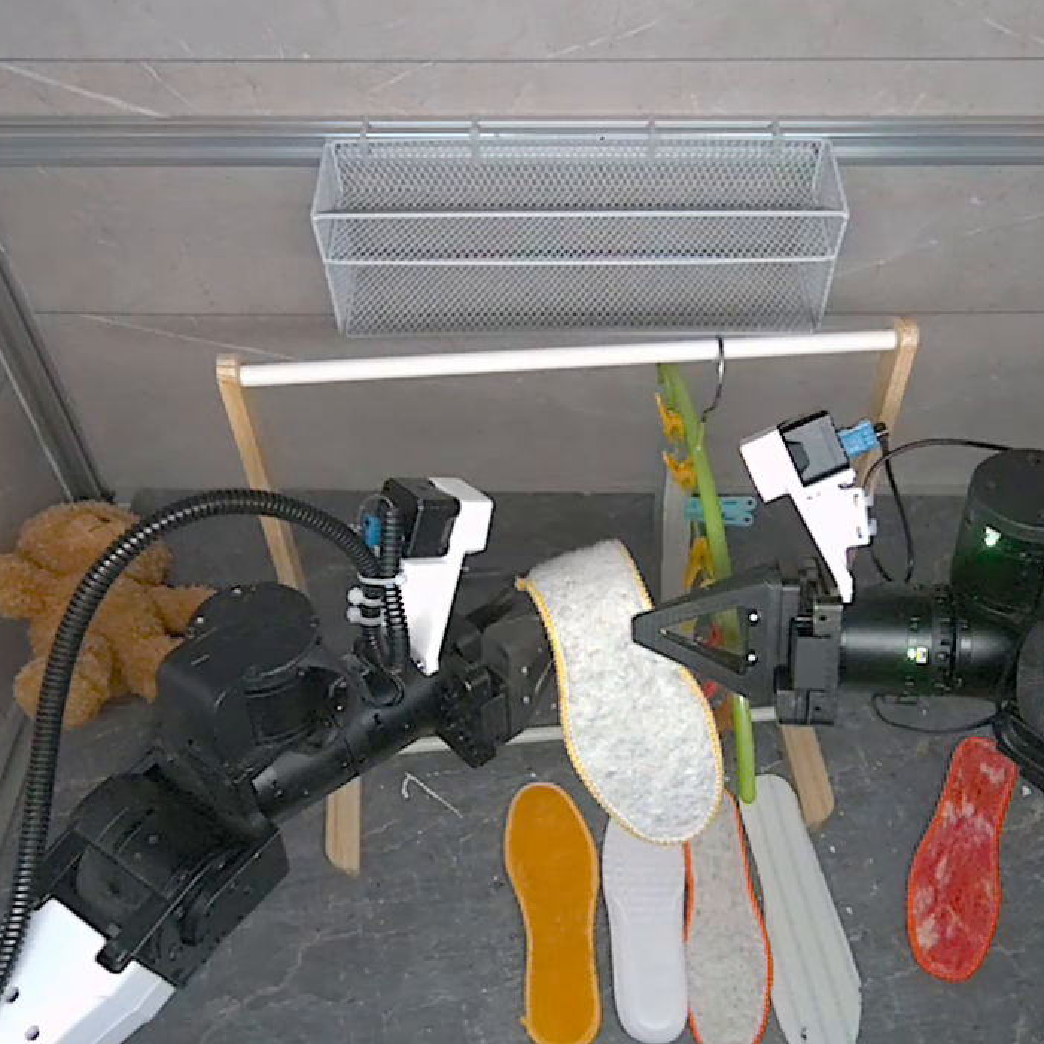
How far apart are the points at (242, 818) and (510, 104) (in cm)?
68.4
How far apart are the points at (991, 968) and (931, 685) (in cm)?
47.6
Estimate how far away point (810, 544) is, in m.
0.52
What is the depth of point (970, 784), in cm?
99.5
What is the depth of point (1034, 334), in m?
1.11
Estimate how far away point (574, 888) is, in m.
0.93
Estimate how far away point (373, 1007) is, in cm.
86.9
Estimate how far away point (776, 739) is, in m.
1.03
